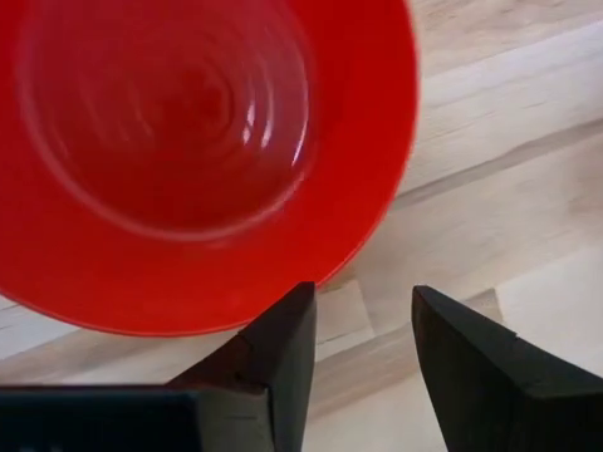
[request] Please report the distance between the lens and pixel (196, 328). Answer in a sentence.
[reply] Relative to the camera, pixel (196, 328) sits at a depth of 11.9 centimetres.
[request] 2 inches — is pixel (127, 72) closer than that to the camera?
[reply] no
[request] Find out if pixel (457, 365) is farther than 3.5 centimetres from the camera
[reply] yes
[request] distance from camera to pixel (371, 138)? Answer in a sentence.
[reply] The range from the camera to pixel (371, 138) is 12.9 centimetres.
